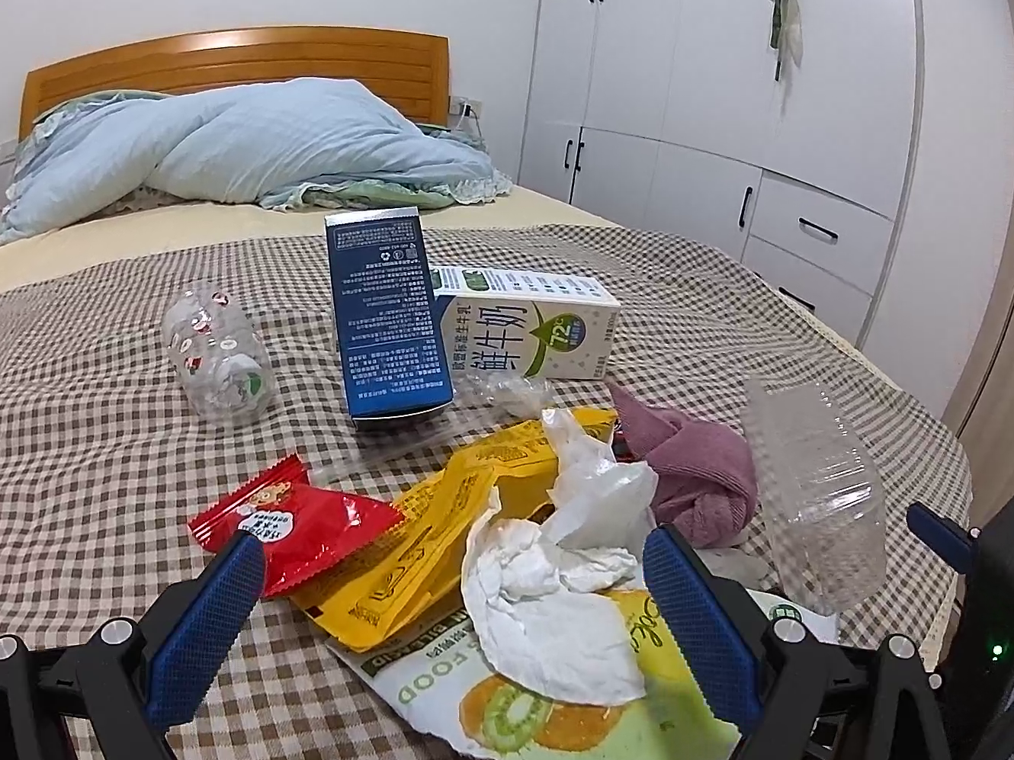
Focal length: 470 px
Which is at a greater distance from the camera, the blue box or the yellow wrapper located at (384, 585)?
blue box
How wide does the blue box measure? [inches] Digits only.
2.3
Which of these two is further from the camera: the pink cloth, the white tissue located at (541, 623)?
pink cloth
